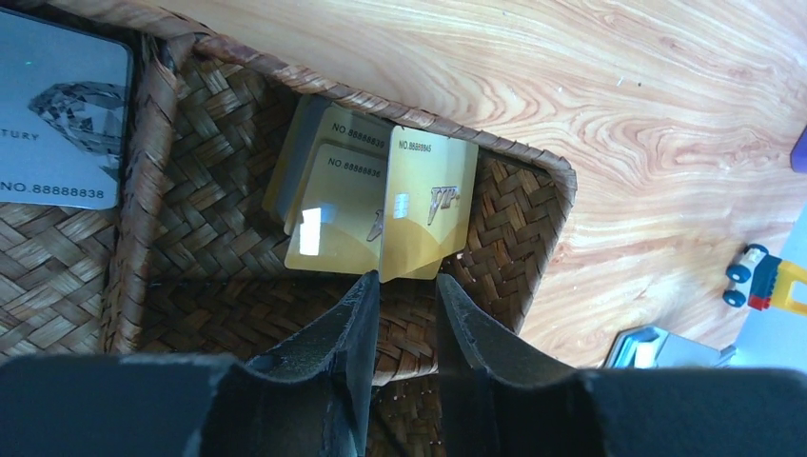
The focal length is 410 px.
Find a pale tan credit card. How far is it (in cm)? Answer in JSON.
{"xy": [334, 245], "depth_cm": 17.8}
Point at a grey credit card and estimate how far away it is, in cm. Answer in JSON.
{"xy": [66, 69], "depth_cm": 12.1}
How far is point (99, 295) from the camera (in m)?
0.156
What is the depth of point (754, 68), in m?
0.401
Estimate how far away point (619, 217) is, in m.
0.363
